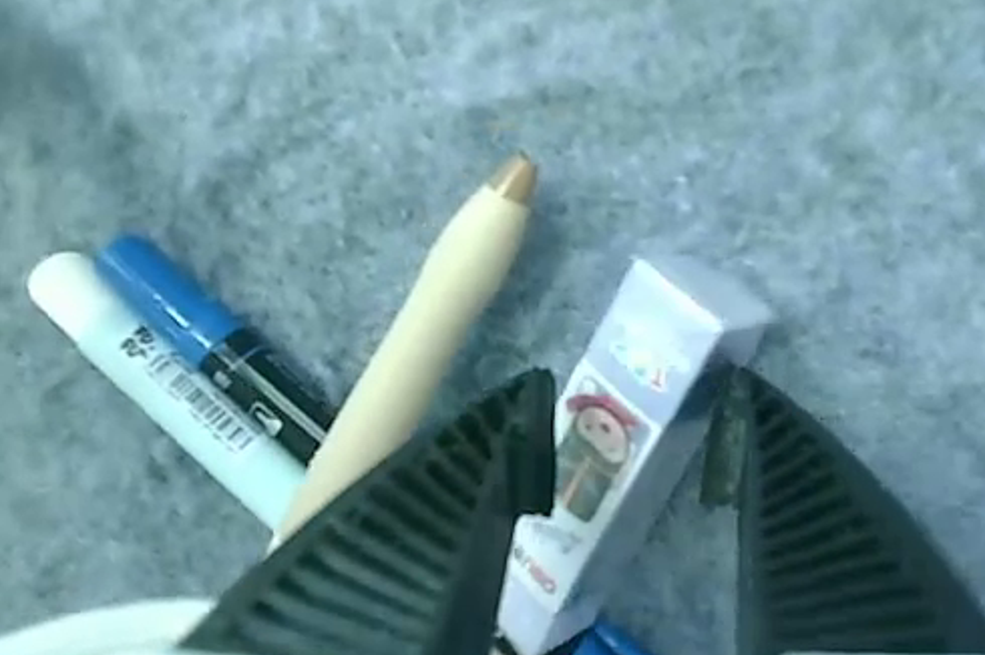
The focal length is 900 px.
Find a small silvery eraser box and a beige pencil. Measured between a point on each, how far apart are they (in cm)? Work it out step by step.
Small silvery eraser box: pixel (638, 410), depth ≈ 12.4 cm
Beige pencil: pixel (427, 336), depth ≈ 12.8 cm
Offset across the image ≈ 3.1 cm
Depth offset = 12.8 - 12.4 = 0.4 cm
Distance = √(offset across the image² + depth offset²) = √(3.1² + 0.4²) = 3.1 cm
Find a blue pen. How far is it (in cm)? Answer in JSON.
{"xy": [204, 328], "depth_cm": 14.6}
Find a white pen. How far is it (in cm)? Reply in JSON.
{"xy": [133, 350], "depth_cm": 14.8}
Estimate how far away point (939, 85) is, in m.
0.12
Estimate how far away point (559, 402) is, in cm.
13.0
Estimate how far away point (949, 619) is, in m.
0.08
